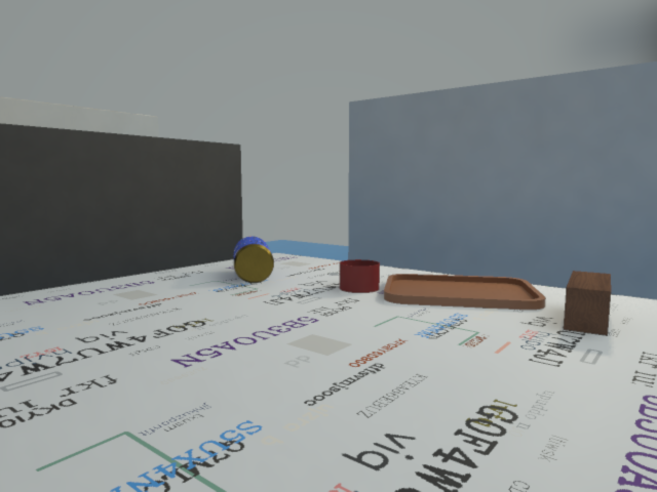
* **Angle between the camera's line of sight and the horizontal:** 7°
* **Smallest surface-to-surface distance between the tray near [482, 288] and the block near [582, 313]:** 2.8 cm
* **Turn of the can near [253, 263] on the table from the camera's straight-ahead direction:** 11°
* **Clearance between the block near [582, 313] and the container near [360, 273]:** 26.0 cm
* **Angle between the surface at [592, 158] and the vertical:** 0°
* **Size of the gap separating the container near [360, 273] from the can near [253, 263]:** 11.3 cm
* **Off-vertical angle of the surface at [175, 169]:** 0°
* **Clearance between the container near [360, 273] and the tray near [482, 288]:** 1.0 cm
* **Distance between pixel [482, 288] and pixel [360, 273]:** 19.3 cm
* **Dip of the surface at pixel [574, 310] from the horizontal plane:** 90°
